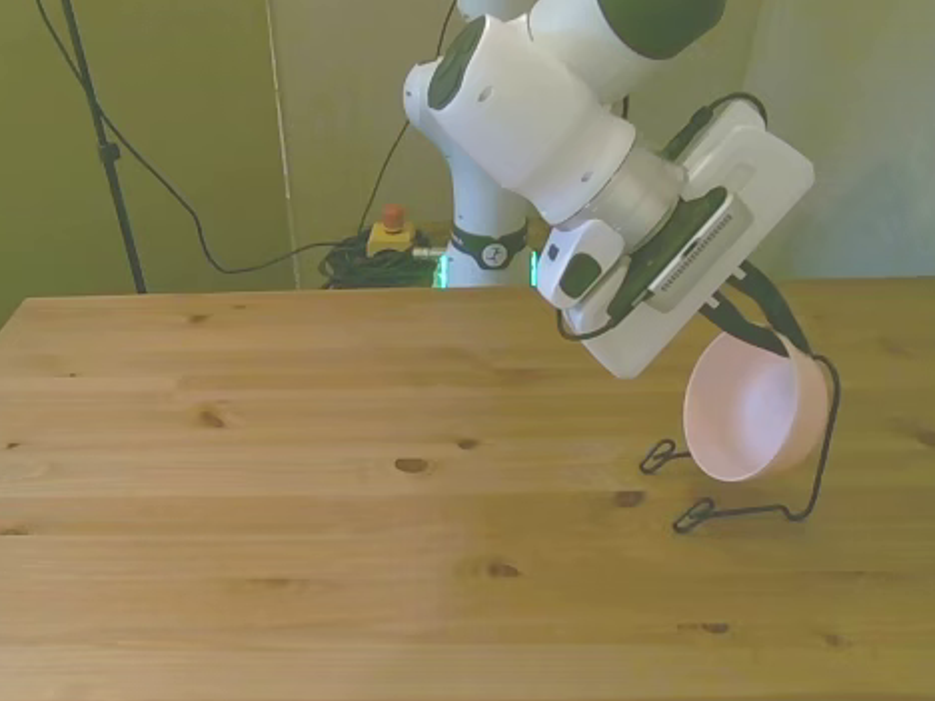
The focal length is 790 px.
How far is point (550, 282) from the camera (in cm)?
57.0
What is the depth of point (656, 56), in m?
0.528
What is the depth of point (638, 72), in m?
0.543
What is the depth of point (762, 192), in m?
0.546
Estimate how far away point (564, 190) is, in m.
0.529
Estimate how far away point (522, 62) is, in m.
0.506
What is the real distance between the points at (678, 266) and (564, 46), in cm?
17.3
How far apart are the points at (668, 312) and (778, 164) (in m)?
0.122
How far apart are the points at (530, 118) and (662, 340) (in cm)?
19.5
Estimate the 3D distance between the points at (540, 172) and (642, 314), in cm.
13.5
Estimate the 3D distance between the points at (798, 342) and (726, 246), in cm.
9.9
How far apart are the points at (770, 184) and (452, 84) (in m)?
0.231
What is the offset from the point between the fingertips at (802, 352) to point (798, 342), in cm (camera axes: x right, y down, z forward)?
-1.1, -0.7, -1.4
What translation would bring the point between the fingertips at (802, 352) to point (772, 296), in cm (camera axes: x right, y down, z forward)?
-3.5, -4.1, -2.5
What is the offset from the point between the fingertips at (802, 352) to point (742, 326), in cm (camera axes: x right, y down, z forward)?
-5.4, -1.9, -1.8
